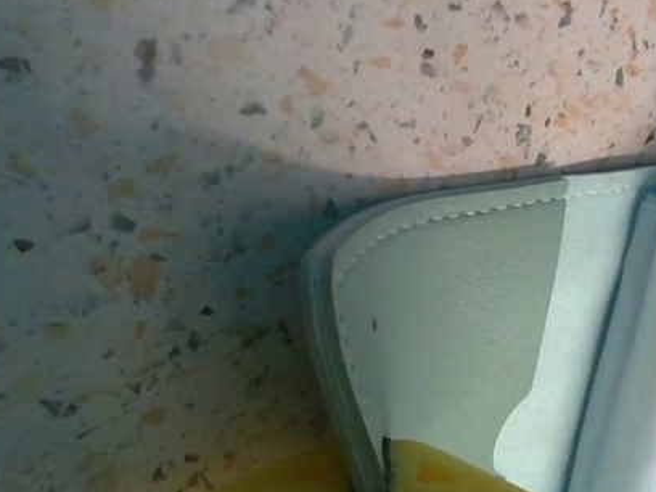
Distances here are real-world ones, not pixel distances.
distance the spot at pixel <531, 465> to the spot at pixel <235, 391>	0.071m
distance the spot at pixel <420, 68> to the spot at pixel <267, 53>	0.021m
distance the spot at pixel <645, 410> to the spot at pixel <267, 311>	0.075m
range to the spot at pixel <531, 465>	0.125m
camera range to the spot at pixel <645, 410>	0.111m
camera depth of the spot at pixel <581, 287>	0.111m
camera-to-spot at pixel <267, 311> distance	0.084m
